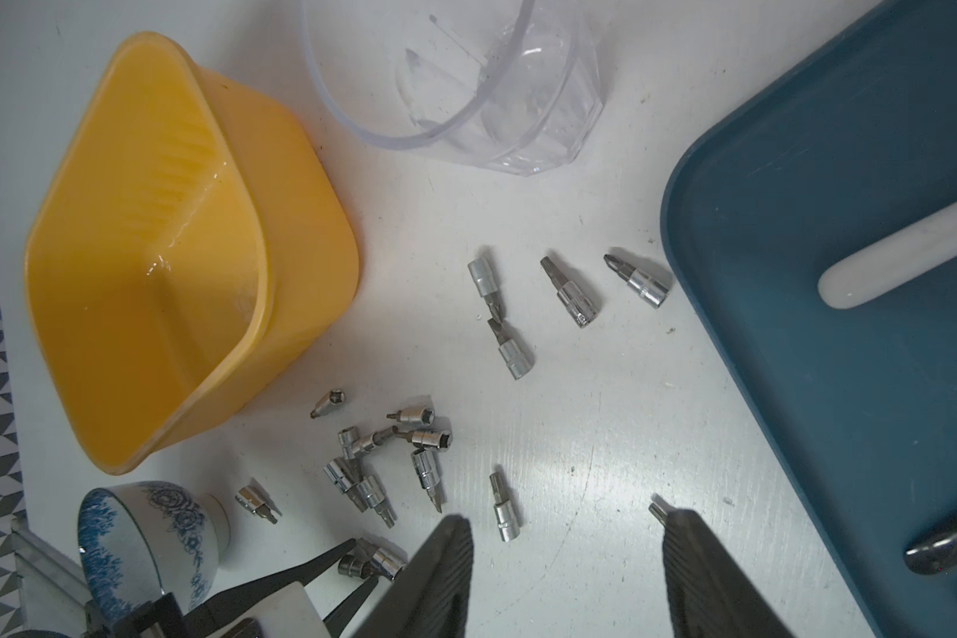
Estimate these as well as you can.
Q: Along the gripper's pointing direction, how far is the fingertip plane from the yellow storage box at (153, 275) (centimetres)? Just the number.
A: 22.1
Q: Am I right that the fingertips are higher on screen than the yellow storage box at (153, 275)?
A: no
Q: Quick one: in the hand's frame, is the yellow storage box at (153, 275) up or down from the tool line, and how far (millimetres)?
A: down: 37
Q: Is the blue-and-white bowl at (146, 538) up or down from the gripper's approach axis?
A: down
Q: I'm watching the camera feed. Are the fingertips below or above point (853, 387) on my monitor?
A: below
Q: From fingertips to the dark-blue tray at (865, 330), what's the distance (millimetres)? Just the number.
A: 141
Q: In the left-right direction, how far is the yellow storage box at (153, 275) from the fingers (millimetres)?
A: left: 304
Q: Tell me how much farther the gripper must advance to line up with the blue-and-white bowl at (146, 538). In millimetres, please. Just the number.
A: 103
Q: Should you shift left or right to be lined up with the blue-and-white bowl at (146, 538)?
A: left
